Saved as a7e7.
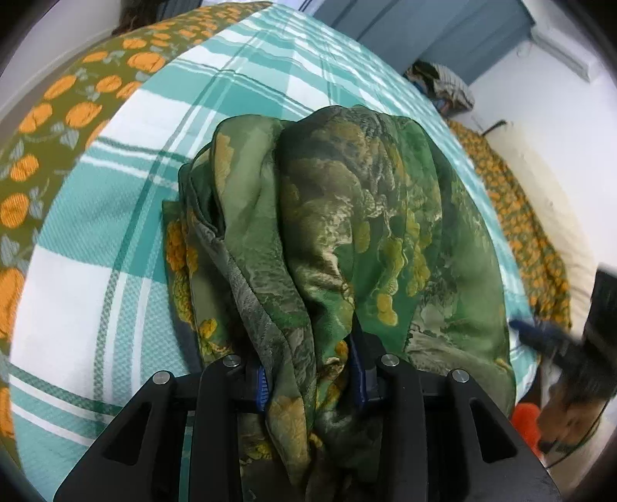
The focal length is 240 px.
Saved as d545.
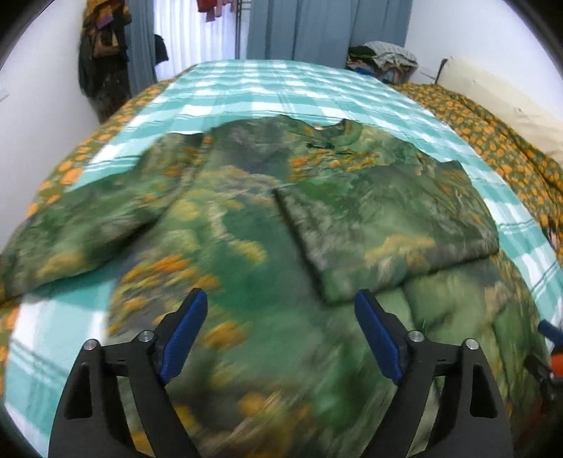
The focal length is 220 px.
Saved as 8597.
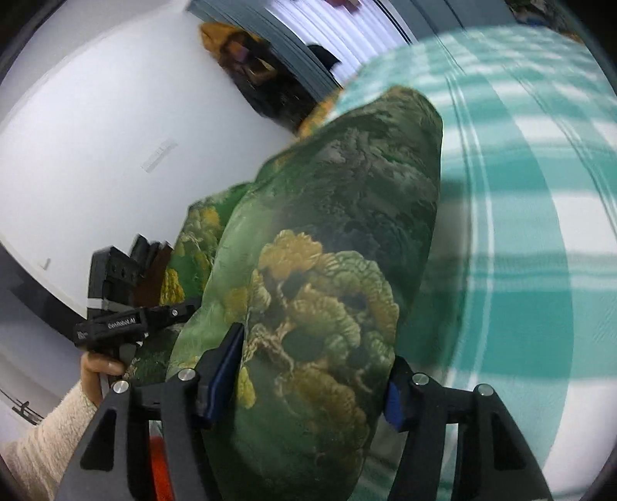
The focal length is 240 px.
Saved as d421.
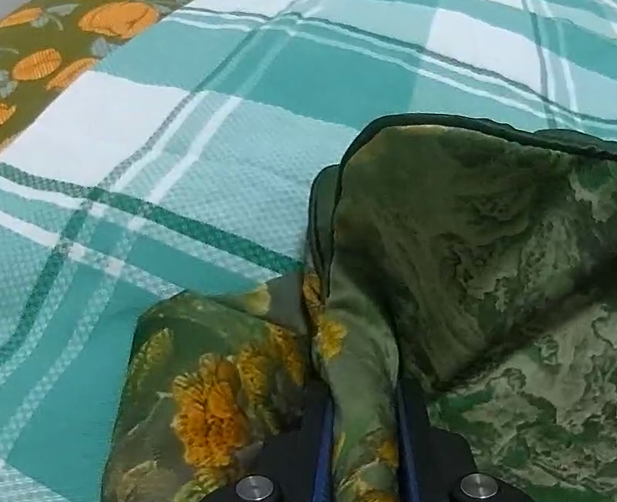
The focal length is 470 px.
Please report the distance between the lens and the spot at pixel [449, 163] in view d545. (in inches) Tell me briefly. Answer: Around 11.7 in.
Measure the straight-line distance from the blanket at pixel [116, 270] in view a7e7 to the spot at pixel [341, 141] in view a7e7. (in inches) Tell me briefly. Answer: Estimated: 5.7 in.
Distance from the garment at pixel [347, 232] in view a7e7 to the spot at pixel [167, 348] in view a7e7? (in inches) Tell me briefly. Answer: Around 4.3 in, point to point.
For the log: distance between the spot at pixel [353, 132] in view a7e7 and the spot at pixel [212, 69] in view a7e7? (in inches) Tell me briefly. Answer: About 9.1 in.
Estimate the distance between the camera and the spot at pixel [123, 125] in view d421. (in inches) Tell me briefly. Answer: Around 7.3 in.
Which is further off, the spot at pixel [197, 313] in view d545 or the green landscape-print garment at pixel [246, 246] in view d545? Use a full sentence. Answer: That would be the green landscape-print garment at pixel [246, 246] in view d545.
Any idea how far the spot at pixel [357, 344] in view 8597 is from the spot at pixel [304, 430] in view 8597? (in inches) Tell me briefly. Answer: My estimate is 1.5 in.
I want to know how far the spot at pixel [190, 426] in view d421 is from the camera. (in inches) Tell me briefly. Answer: Roughly 3.7 in from the viewpoint.
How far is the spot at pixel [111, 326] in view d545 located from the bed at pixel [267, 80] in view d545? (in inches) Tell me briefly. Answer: roughly 35.2 in
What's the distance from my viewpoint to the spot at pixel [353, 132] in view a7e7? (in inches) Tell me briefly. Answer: Approximately 4.7 in.
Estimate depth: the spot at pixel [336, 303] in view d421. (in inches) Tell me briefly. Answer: Approximately 4.5 in.
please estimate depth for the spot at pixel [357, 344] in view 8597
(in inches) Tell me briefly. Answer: Estimated at 3.2 in.
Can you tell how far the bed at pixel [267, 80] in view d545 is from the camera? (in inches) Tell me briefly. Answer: 27.6 in from the camera.
